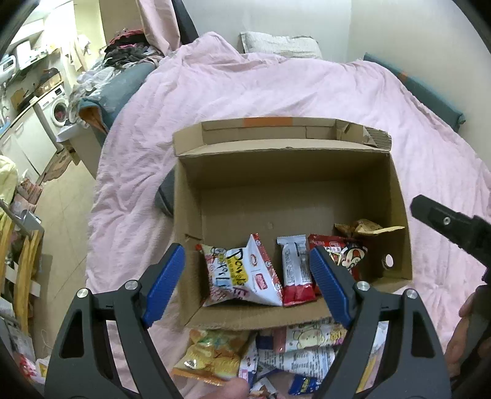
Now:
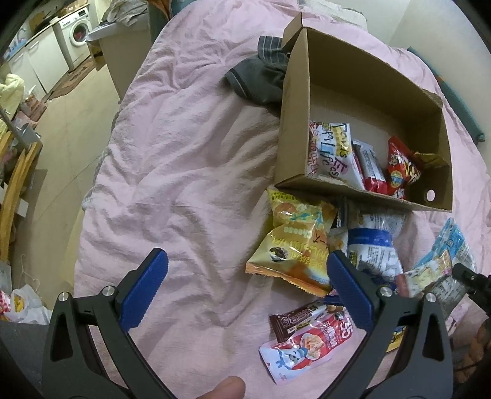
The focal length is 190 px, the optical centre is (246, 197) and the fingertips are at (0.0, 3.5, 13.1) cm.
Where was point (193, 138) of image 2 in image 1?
[137, 268]
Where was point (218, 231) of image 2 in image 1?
[160, 344]
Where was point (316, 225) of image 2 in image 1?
[214, 347]
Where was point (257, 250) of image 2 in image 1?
[182, 359]
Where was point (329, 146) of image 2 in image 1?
[224, 280]
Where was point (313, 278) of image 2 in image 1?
[225, 378]
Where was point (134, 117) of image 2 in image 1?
[96, 250]
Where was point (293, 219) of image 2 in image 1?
[199, 342]
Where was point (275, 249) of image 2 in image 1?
[189, 361]
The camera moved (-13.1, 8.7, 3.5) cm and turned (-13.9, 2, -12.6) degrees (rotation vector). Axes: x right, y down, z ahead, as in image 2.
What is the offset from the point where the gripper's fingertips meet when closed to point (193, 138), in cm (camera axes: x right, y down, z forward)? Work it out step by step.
Same point in image 1: (137, 268)
Lens distortion: too large to triangulate
Estimated depth ≈ 22.7 cm
Right of the camera ≈ -6.8 cm
Down from the camera ≈ -7.5 cm
From the fingertips = (right, down, depth) - fingertips = (-6.8, -7.5, 22.7) - (0.0, 3.5, 13.1) = (-6.8, -11.0, 9.6) cm
Between the fingers? no
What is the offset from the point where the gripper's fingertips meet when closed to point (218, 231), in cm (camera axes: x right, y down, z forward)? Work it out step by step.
Same point in image 1: (160, 344)
Lens distortion: too large to triangulate
Estimated depth ≈ 18.2 cm
Right of the camera ≈ -2.8 cm
Down from the camera ≈ 3.4 cm
From the fingertips = (right, down, depth) - fingertips = (-2.8, 3.4, 18.2) - (0.0, 3.5, 13.1) = (-2.8, -0.1, 5.1) cm
Between the fingers? no
